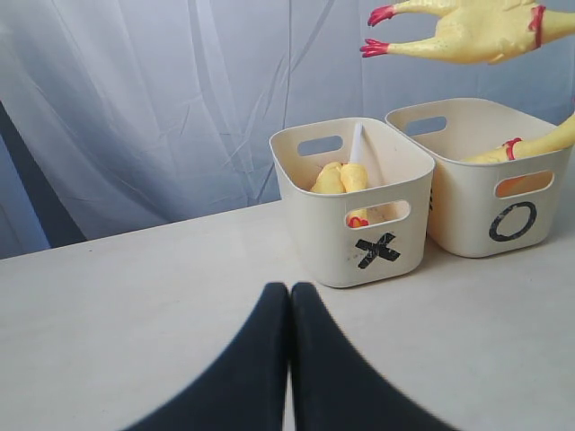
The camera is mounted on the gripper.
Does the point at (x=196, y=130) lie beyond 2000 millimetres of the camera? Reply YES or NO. NO.
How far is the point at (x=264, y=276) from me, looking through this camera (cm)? Approx. 60.8 centimetres.
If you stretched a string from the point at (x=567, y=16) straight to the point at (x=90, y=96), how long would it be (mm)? Approx. 752 millimetres.
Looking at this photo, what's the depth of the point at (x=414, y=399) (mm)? Approx. 422 millimetres.
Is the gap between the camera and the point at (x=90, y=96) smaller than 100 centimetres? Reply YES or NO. YES.
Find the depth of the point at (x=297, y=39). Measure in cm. Approx. 80.4 centimetres.
